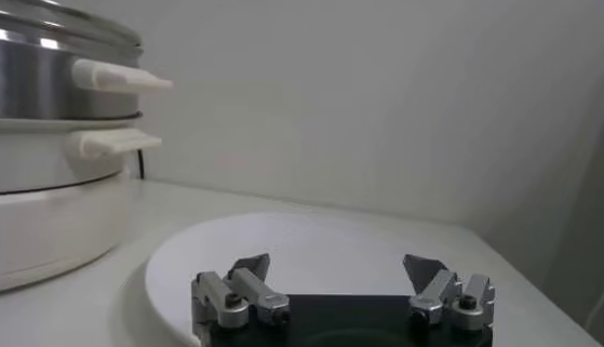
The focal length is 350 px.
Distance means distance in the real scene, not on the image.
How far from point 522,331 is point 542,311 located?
0.068 m

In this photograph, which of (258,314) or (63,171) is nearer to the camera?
(258,314)

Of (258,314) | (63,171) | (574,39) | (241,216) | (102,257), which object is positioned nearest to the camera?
(258,314)

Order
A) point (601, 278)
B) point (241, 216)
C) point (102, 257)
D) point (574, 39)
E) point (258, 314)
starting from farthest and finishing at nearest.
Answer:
point (601, 278), point (574, 39), point (241, 216), point (102, 257), point (258, 314)

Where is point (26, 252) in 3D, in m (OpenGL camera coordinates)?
(-0.227, -0.065, -0.303)

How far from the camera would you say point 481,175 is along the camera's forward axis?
634 millimetres

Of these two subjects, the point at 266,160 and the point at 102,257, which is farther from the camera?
the point at 266,160

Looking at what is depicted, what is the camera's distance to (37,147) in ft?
0.965

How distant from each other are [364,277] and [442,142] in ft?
1.104

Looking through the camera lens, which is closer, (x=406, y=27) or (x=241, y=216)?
(x=241, y=216)

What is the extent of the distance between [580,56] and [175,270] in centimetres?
70.0

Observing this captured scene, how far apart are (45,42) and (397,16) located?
49.7cm

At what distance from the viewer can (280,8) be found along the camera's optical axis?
60.5cm

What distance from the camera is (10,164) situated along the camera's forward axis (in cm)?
28.4

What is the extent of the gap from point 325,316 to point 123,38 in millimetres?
325

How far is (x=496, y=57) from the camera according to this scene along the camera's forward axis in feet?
1.922

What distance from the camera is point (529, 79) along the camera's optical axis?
58.9cm

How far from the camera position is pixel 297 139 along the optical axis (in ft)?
2.134

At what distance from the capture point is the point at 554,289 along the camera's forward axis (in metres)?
0.667

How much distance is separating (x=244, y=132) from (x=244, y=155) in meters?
0.042

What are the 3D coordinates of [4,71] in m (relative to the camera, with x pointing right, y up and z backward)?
(-0.213, 0.073, -0.266)

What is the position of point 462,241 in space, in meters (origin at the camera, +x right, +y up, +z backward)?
(0.273, -0.115, -0.582)

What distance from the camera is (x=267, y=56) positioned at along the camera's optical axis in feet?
2.047
